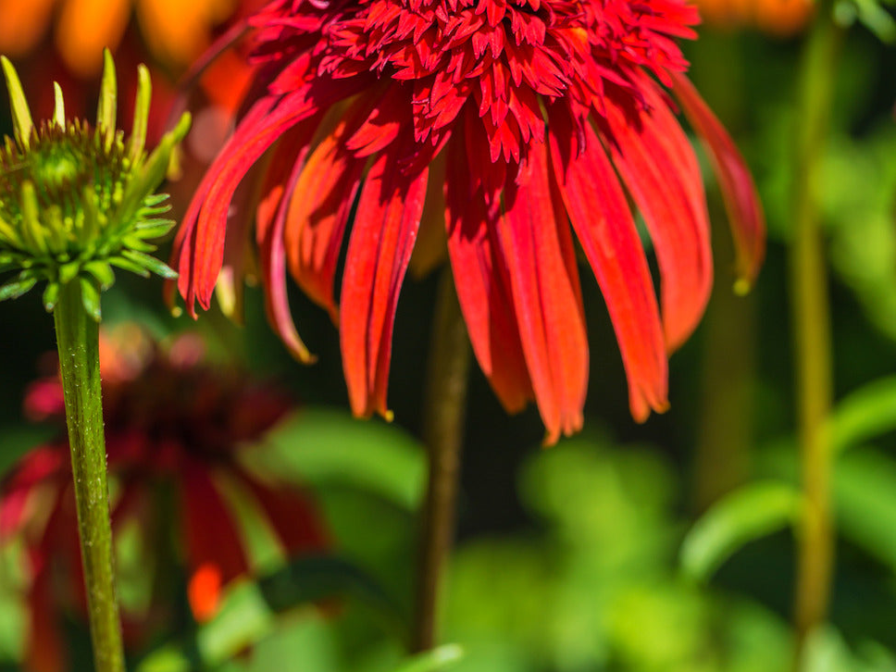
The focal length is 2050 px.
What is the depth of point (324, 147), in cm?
25.8
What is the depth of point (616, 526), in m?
0.491
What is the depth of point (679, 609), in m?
0.412
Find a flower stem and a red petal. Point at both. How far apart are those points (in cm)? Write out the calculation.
Flower stem: pixel (814, 329), depth: about 30.0 cm
Red petal: pixel (616, 264), depth: about 24.8 cm
Offset across the image: about 3.7 cm
Depth offset = 30.0 - 24.8 = 5.2 cm
Straight-line distance = sqrt(offset across the image^2 + depth offset^2) = sqrt(3.7^2 + 5.2^2) = 6.4 cm
